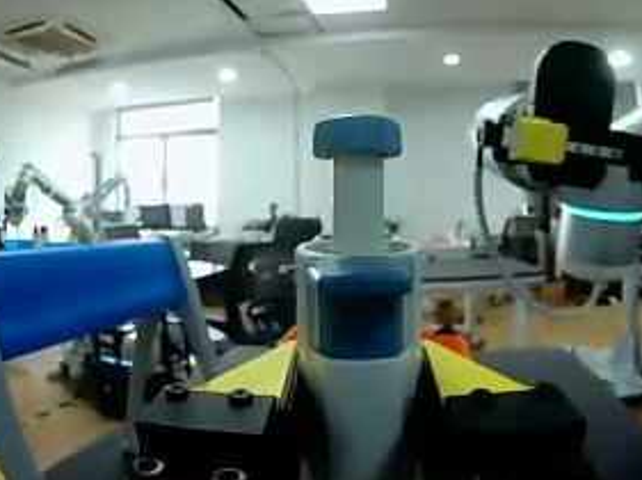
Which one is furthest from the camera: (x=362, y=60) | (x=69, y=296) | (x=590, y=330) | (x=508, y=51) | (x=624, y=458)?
(x=362, y=60)

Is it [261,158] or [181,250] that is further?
[261,158]

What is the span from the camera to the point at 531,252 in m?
4.796

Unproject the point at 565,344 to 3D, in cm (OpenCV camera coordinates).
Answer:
(180.3, 84.0, 327.8)

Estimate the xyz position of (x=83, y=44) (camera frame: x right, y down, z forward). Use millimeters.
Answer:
(-2233, -1703, 3828)

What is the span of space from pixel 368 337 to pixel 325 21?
4146mm

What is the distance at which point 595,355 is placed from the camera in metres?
2.541

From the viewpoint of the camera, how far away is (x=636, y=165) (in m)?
0.299

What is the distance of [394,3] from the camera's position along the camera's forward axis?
345.5 cm

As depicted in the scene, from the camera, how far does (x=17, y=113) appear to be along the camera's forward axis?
15.159 feet

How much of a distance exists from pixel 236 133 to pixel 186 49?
1.762 m

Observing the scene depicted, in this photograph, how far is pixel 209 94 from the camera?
571.2 cm

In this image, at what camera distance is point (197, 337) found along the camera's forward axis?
49.5 cm

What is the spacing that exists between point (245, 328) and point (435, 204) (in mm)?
3846

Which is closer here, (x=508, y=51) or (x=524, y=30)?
(x=524, y=30)

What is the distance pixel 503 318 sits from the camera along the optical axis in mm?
3988

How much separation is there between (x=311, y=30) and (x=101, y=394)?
10.847 ft

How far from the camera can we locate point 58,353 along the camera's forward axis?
10.349 feet

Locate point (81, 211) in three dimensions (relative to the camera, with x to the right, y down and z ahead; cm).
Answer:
(-150.9, -13.3, 279.2)

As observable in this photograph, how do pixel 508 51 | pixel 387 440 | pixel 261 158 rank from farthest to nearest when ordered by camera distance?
pixel 261 158 → pixel 508 51 → pixel 387 440

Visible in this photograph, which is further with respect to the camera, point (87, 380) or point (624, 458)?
point (87, 380)

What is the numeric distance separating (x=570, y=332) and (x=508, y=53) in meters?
2.721

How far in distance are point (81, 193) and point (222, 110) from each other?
7.160 feet
